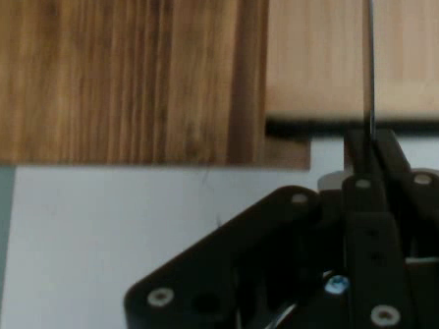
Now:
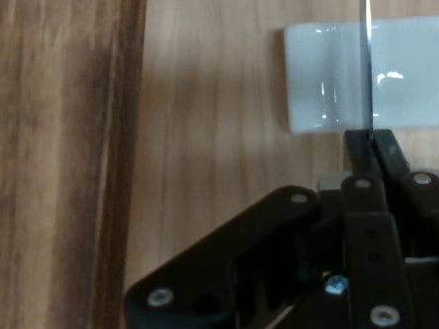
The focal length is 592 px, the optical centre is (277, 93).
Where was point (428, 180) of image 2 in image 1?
on the gripper
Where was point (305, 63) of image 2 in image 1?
out of view
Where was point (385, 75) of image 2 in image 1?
out of view
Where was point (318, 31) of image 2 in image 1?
out of view
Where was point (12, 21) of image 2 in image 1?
out of view
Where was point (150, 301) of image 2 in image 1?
on the gripper
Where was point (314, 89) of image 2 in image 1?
out of view
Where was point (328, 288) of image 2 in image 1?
on the gripper
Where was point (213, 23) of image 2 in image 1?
out of view
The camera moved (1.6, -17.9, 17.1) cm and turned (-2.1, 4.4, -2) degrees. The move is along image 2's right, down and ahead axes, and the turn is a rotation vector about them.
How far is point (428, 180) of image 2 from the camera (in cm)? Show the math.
In image 1: it moves with the camera, so can't triangulate
Depth by eye: about 15.1 cm
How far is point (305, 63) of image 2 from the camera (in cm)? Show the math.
In image 1: out of view, so can't triangulate
Depth by eye: about 22.4 cm
